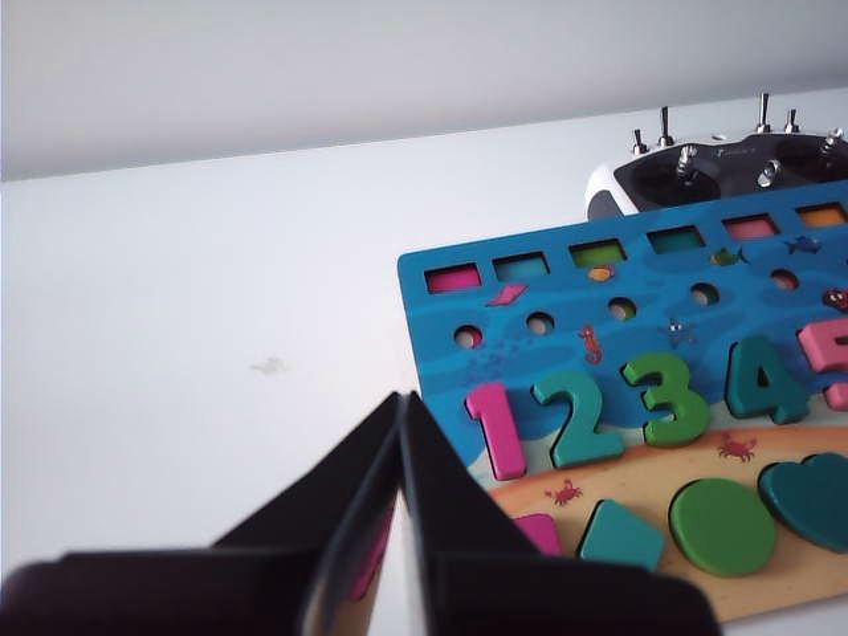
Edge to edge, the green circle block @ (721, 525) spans 3.5 centimeters.
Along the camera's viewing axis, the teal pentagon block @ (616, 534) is 21.5 centimeters out.
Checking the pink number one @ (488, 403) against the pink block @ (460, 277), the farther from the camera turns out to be the pink block.
